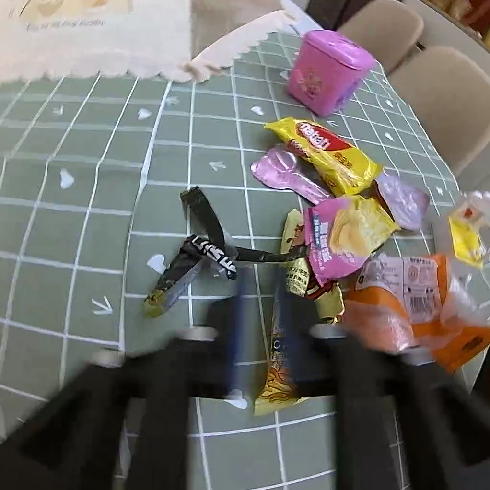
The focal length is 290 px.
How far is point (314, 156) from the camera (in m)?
0.271
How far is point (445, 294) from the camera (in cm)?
22.2
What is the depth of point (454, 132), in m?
0.733
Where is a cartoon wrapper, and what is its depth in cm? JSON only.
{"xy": [347, 171], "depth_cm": 27.9}
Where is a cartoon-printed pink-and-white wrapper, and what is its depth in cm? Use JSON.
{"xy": [344, 229], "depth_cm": 23.8}
